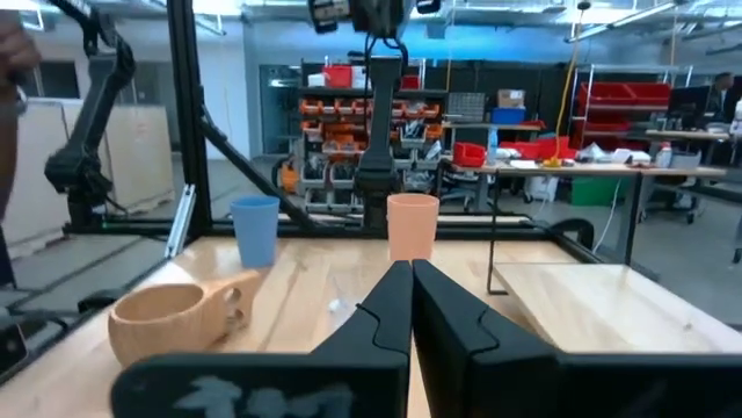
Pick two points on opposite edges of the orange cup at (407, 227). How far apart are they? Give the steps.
Actual size ≈ 6.8 cm
Edges: (388, 227), (436, 227)
Size in the image = 436 - 388 = 48 px
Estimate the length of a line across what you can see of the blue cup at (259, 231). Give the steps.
Actual size ≈ 6.3 cm
Edges: (235, 231), (276, 231)
Size in the image = 276 - 235 = 41 px
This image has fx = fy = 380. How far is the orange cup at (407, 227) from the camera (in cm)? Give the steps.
Distance = focal length · actual size / size in the image = 380 · 6.8 / 48 = 53.8 cm
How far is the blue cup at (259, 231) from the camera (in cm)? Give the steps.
Distance = focal length · actual size / size in the image = 380 · 6.3 / 41 = 58.4 cm
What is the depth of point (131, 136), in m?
3.869
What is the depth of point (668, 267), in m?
2.760
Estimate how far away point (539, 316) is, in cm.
39.6
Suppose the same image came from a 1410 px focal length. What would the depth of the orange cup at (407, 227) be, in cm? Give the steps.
Distance = focal length · actual size / size in the image = 1410 · 6.8 / 48 = 199.8 cm
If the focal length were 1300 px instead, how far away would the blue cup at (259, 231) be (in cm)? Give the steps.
Distance = focal length · actual size / size in the image = 1300 · 6.3 / 41 = 199.8 cm
